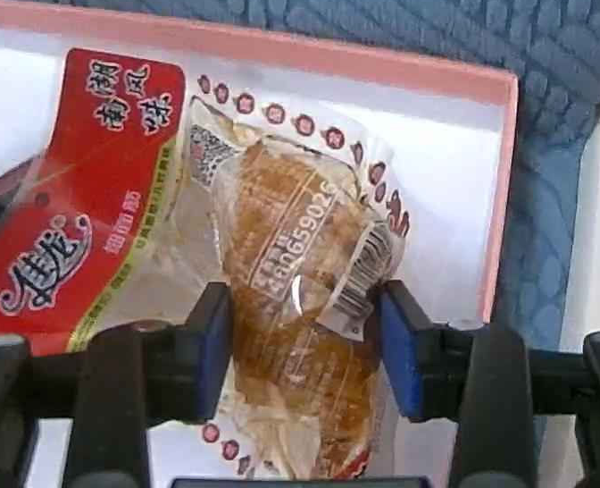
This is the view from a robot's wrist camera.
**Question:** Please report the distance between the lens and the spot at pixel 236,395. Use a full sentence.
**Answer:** In this image, the depth of the spot at pixel 236,395 is roughly 135 mm.

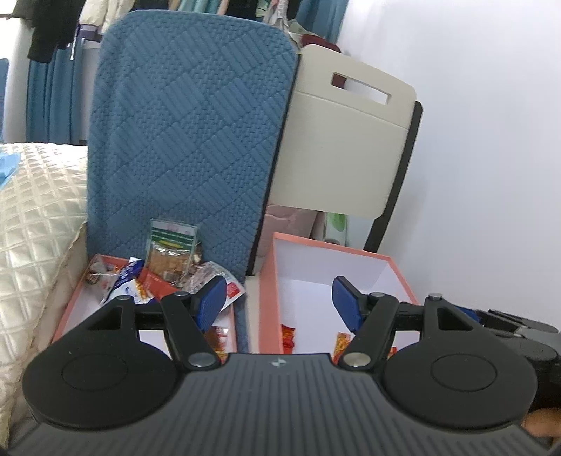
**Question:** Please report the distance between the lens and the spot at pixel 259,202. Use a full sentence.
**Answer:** In this image, the depth of the spot at pixel 259,202 is roughly 496 mm.

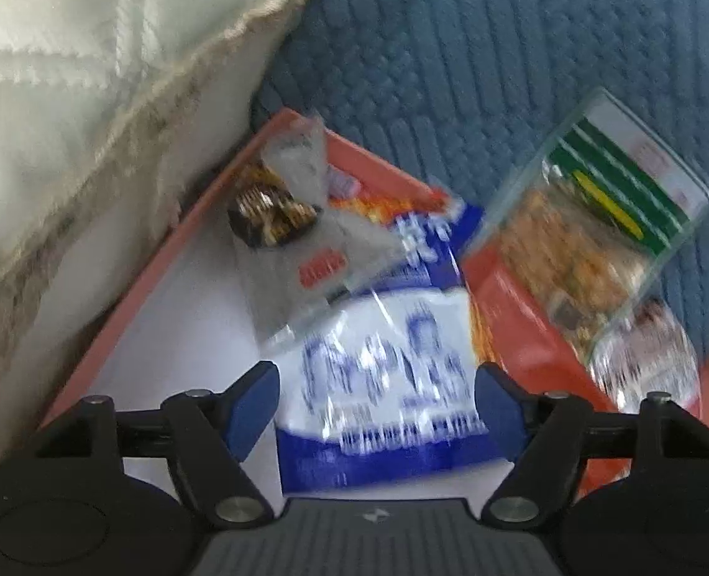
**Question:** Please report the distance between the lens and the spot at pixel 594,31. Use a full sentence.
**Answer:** In this image, the depth of the spot at pixel 594,31 is roughly 165 mm.

